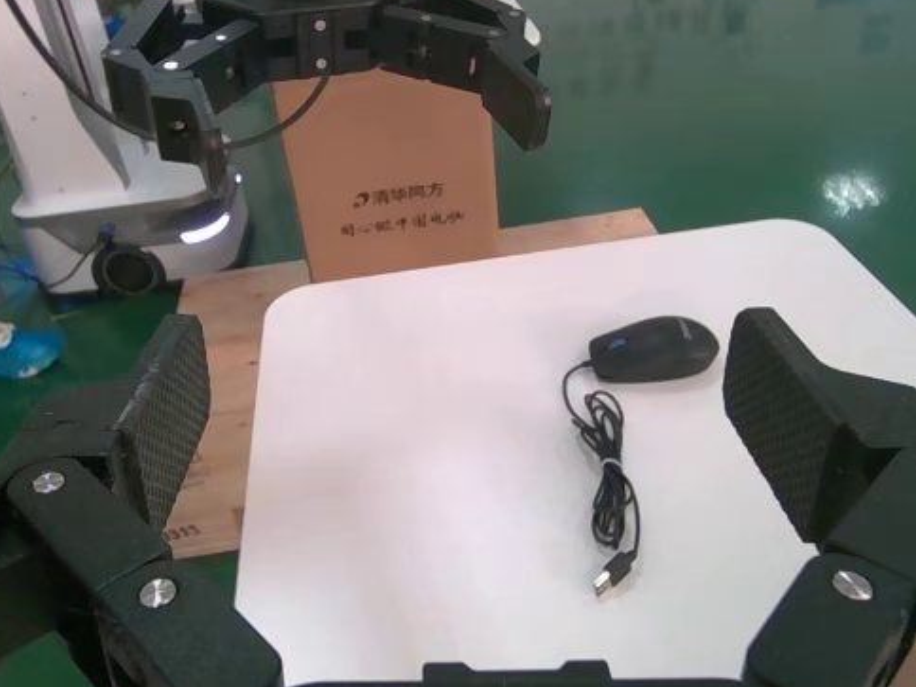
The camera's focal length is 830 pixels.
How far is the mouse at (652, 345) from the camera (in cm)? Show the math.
Actual size ≈ 5.2 cm
Edges: (651, 319), (655, 381)
Size in pixels = √((655 - 651)² + (381 - 319)²) = 62 px
Distance = focal length × actual size / size in pixels = 830 × 5.2 / 62 = 69.6 cm
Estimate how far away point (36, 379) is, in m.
2.088
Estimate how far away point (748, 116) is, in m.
2.498
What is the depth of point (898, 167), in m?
2.213
